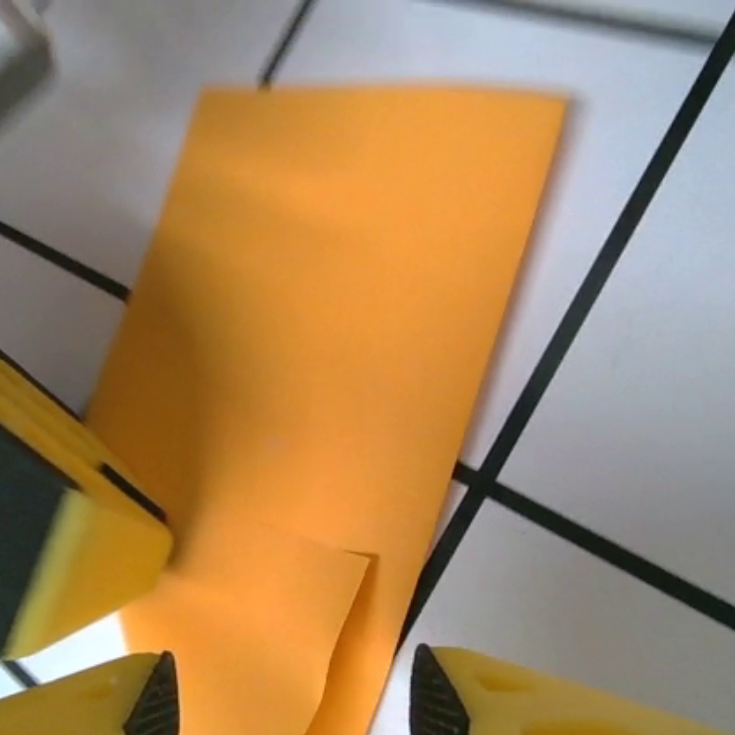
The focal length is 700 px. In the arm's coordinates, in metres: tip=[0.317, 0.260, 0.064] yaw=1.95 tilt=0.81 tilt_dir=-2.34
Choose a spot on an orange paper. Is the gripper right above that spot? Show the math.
Orange paper: at (293, 371)
Where the gripper would land: (399, 661)
Error right in the image ≈ -0.021 m
Error up in the image ≈ 0.066 m
Image right, in the arm's axes = (cos(yaw), sin(yaw)) = (cos(1.95), sin(1.95)) = (-0.370, 0.929)
Image up, in the arm's axes = (-sin(yaw), cos(yaw)) = (-0.929, -0.370)
Move = error right * image right + error up * image up = -0.021 * (-0.370, 0.929) + 0.066 * (-0.929, -0.370) = (-0.054, -0.044) m
Target = tip + move = (0.317, 0.260) + (-0.054, -0.044) = (0.263, 0.216) m
Length of the move = sqrt((-0.054)^2 + (-0.044)^2) = 0.070 m
Lined up (within 0.02 m)? 0.070 >= 0.02, so no
